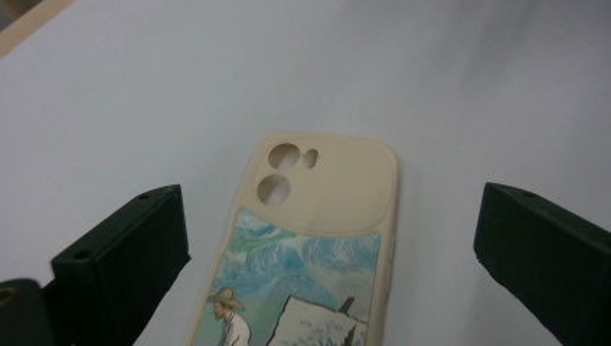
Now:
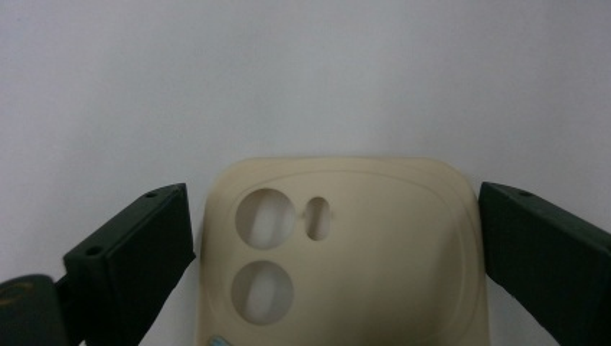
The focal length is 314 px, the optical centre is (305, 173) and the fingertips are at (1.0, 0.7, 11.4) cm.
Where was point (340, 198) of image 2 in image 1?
[326, 151]
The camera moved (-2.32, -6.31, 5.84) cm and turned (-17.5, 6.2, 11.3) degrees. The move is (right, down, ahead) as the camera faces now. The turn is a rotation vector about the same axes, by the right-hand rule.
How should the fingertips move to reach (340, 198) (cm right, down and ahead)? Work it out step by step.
Same point in image 1: (326, 151)
Lens distortion: small
Corrected for the turn = (326, 151) rotated by (17.5, -6.2, -11.3) degrees = (277, 49)
Parallax in y = 49 - 198 = -149 px
Pixels from centre = 49 - 173 = -124 px
Depth = (focal length * move down - pixels from centre * move ahead) / parallax = (314 * (-6.31) - (-124) * 5.84) / (-149) = (-1981.34 - (-724.16)) / (-149) = -1257.18 / (-149) = 8.4 cm
Right of the camera = (x - centre x) * depth / focal length = (340 - 305) * 8.4 / 314 = 0.9 cm
Down from the camera = (y - centre y) * depth / focal length = (198 - 173) * 8.4 / 314 = 0.7 cm
From the fingertips = (right, down, depth) - fingertips = (0.9, 0.7, 8.4) - (1.0, 0.7, 11.4) = (-0.1, 0.0, -3.0) cm
Between the fingers? maybe
